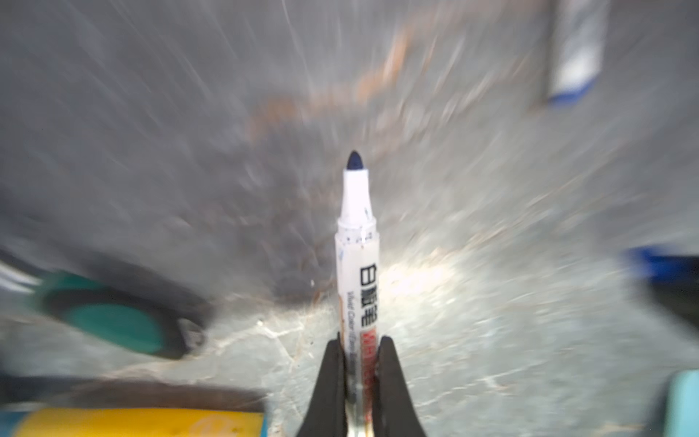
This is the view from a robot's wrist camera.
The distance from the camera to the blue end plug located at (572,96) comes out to 125 millimetres.
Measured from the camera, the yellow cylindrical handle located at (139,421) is 114 millimetres away.
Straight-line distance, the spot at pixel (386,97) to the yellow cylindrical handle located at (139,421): 183 millimetres.
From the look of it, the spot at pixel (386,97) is 120 millimetres from the camera.
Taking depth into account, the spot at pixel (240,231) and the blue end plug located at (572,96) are 178 millimetres apart.
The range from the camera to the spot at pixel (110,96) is 103 millimetres.
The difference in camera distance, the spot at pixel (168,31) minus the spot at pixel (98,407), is -22 millimetres.
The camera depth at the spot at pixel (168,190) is 112 millimetres.
